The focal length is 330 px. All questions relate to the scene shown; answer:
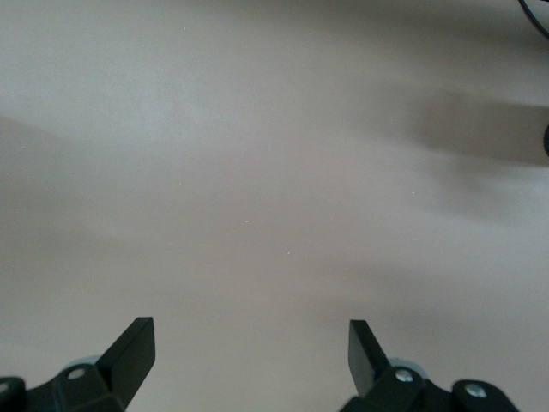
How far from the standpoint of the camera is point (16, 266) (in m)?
0.583

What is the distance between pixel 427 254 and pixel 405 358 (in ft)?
0.627

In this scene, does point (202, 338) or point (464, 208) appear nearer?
point (464, 208)

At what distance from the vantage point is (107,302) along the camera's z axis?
0.587 metres

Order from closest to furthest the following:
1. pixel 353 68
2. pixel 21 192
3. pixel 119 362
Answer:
pixel 119 362, pixel 353 68, pixel 21 192

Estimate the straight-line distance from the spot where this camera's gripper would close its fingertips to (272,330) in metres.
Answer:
0.451

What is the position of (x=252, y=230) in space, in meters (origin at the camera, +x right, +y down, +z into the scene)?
(-0.041, 0.039, 0.566)

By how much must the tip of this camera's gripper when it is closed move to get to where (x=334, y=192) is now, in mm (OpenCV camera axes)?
(108, -84, 392)

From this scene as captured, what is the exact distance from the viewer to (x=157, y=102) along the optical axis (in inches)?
21.50

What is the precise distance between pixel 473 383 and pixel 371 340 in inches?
1.38

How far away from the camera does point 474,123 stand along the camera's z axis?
21.18 inches

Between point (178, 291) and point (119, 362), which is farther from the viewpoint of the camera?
point (178, 291)

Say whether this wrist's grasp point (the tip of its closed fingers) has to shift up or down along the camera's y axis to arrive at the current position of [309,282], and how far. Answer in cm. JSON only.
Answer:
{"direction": "down", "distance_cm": 7.1}

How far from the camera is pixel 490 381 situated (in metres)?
0.586

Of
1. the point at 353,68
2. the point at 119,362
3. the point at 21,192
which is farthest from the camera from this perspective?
the point at 21,192

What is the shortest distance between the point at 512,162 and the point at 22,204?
0.834 metres

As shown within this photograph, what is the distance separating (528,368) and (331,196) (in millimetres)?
467

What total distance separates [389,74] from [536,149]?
273 millimetres

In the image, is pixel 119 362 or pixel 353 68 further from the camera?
pixel 353 68

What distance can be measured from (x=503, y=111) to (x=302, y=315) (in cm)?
47.7

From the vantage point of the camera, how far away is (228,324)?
0.586 metres

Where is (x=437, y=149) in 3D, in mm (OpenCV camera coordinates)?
(266, -95, 544)

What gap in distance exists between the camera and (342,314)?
579 mm

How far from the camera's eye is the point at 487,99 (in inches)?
21.00

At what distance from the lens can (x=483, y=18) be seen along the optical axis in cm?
51.9

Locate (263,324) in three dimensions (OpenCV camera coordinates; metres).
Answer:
(-0.023, 0.207, 0.585)

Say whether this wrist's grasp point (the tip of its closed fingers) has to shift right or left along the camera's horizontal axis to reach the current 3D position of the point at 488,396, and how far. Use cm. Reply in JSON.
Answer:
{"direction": "right", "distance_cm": 7.0}
